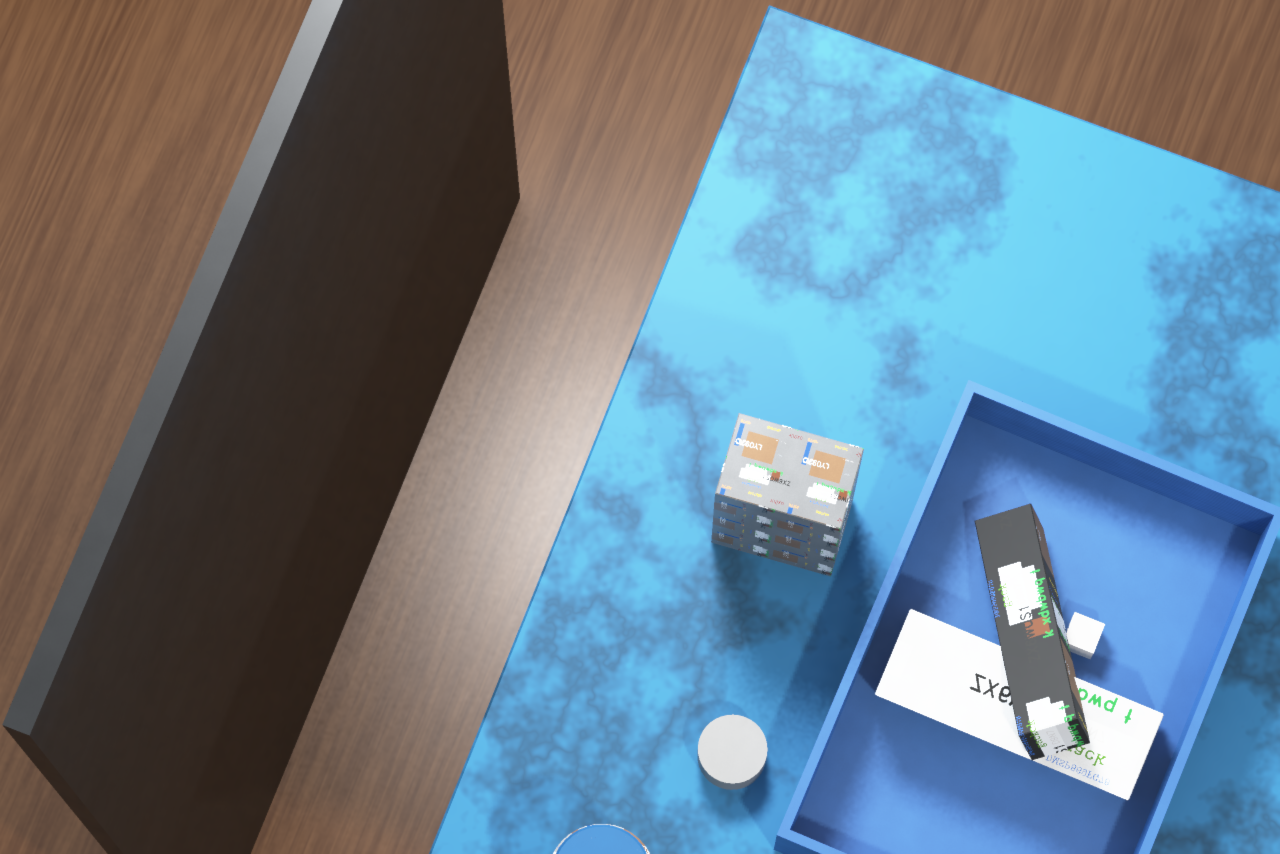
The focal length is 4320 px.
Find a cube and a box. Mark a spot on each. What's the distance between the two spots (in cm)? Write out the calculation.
Cube: pixel (1083, 635), depth ≈ 329.6 cm
Box: pixel (785, 494), depth ≈ 317.8 cm
Difference across the image ≈ 25.6 cm
Depth difference = 329.6 - 317.8 = 11.8 cm
Total distance = sqrt(difference across the image^2 + depth difference^2) = sqrt(25.6^2 + 11.8^2) = 28.2 cm
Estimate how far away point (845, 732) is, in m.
3.30
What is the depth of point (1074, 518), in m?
3.34
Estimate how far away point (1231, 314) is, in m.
3.39
